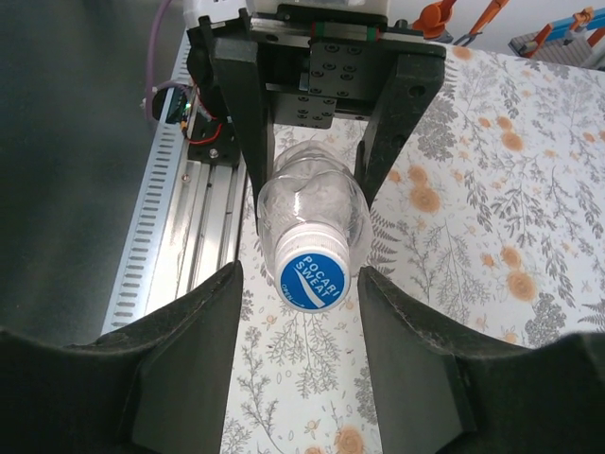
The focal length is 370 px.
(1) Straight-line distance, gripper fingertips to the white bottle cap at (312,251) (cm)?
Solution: approx 1.0 centimeters
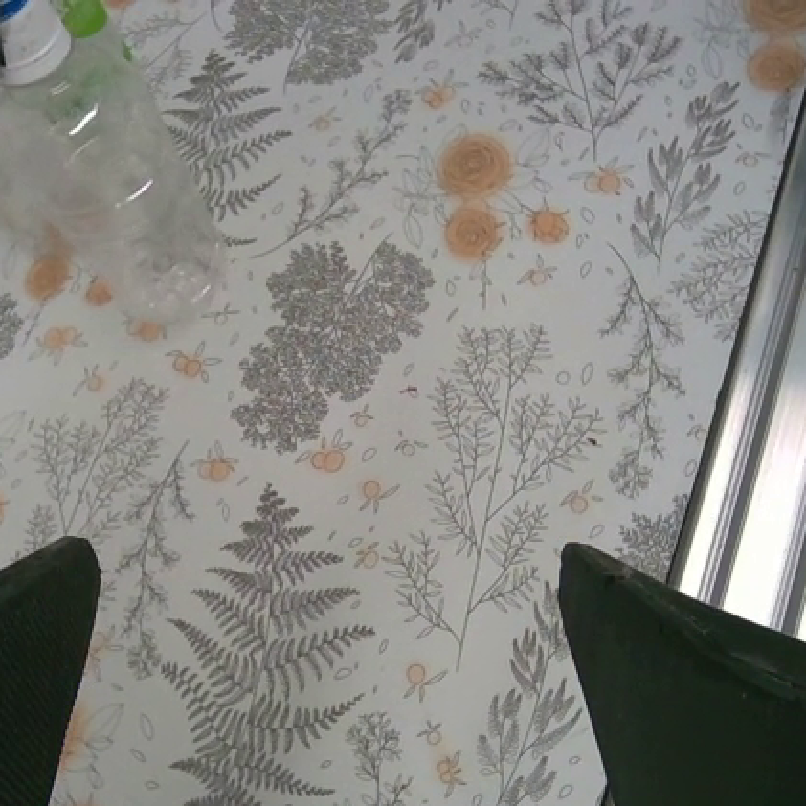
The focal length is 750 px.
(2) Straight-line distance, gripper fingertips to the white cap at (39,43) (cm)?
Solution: approx 22.0 centimeters
